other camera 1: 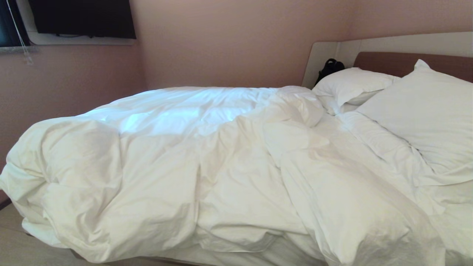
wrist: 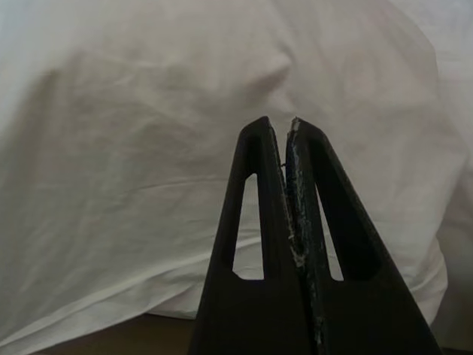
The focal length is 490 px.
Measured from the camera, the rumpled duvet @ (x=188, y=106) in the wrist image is 29.2 cm away.
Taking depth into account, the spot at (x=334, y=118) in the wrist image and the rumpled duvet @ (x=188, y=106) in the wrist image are 9.0 cm apart.
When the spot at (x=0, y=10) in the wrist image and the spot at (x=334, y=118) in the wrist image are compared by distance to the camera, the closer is the spot at (x=334, y=118) in the wrist image.
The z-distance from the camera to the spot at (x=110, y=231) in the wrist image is 32.9 cm.
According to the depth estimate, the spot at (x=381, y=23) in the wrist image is 32.9 cm from the camera.
